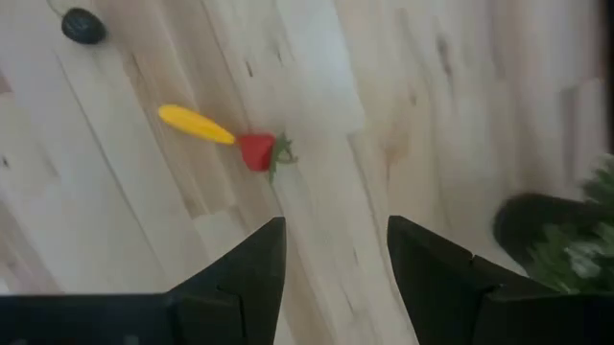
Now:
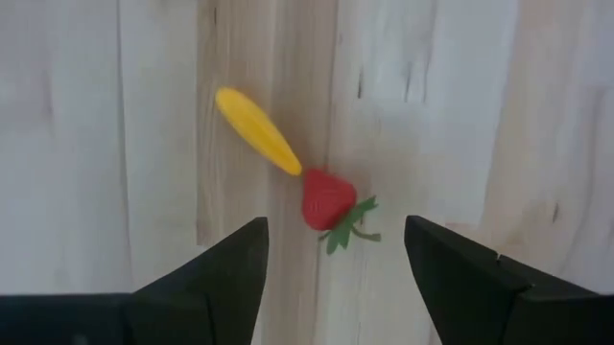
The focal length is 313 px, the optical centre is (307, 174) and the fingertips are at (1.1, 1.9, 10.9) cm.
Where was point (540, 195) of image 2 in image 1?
[397, 92]
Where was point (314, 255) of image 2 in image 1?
[269, 189]
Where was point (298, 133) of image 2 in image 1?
[223, 116]
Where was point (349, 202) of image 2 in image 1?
[270, 144]
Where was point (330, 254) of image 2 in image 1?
[271, 181]
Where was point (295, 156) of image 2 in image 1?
[228, 131]
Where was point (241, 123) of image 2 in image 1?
[182, 124]
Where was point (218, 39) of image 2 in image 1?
[145, 79]
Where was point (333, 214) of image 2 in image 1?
[263, 156]
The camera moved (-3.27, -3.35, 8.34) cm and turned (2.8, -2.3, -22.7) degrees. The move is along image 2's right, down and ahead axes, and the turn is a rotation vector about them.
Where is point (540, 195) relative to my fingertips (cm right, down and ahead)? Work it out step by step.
In image 1: (397, 92)
Lens distortion: small
Corrected for the turn = (397, 92) rotated by (-2.8, 2.3, 22.7) degrees = (432, 150)
Disparity in x = 432 - 540 = -108 px
Pixels from centre = 432 - 307 = 125 px
Depth = (focal length * move right - pixels from centre * move ahead) / disparity = (313 * (-3.27) - 125 * 8.34) / (-108) = (-1023.51 - 1042.5) / (-108) = -2066.01 / (-108) = 19.1 cm
Right of the camera ≈ 14.5 cm
Down from the camera ≈ 1.3 cm
Offset = (right, down, depth) - fingertips = (14.5, 1.3, 19.1) - (1.1, 1.9, 10.9) = (13.4, -0.6, 8.2) cm
If I closed now, would that point be between the fingertips? no
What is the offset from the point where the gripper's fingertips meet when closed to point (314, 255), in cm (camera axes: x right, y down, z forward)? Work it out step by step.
In image 1: (269, 189)
Lens distortion: small
Corrected for the turn = (269, 189) rotated by (-2.8, 2.3, 22.7) degrees = (275, 191)
Disparity in y = 191 - 255 = -64 px
Pixels from centre = 191 - 174 = 17 px
Depth = (focal length * move down - pixels from centre * move ahead) / disparity = (313 * (-3.35) - 17 * 8.34) / (-64) = (-1048.55 - 141.78) / (-64) = -1190.33 / (-64) = 18.6 cm
Right of the camera = (x - centre x) * depth / focal length = (314 - 307) * 18.6 / 313 = 0.4 cm
Down from the camera = (y - centre y) * depth / focal length = (255 - 174) * 18.6 / 313 = 4.8 cm
Offset = (right, down, depth) - fingertips = (0.4, 4.8, 18.6) - (1.1, 1.9, 10.9) = (-0.7, 2.9, 7.7) cm
If I closed now, would that point be between the fingertips? no
